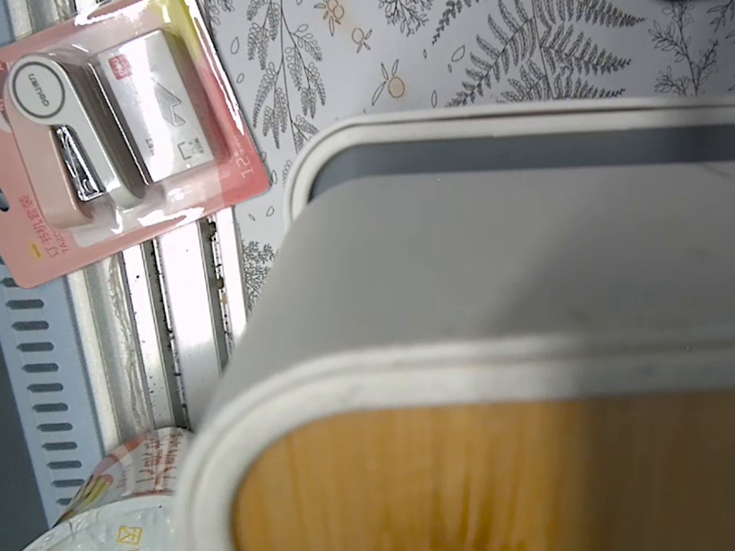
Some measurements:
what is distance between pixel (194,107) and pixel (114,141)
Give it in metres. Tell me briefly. They're about 0.04 m apart.
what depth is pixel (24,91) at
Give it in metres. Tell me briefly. 0.28 m from the camera.
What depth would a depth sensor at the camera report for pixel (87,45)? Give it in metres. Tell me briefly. Close to 0.30 m.
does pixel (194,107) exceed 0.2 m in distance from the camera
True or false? True
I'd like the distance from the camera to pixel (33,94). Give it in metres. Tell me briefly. About 0.28 m.
